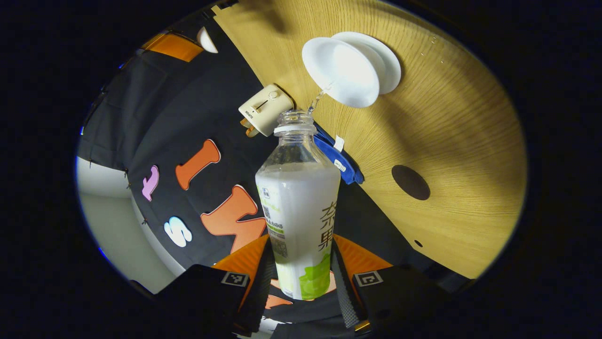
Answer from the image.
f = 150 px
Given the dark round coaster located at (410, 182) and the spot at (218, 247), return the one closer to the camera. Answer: dark round coaster located at (410, 182)
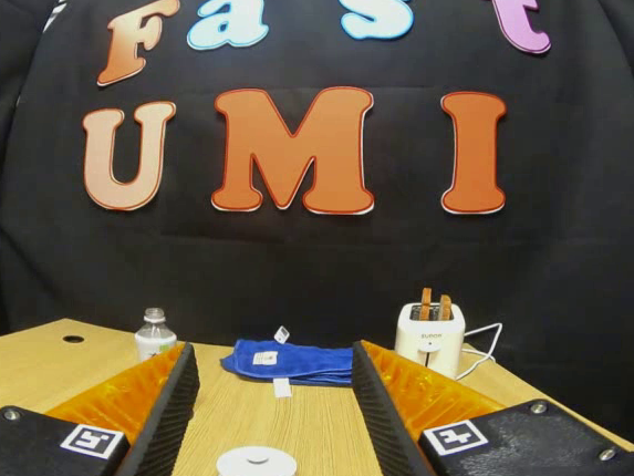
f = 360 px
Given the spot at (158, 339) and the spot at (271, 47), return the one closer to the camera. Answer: spot at (158, 339)
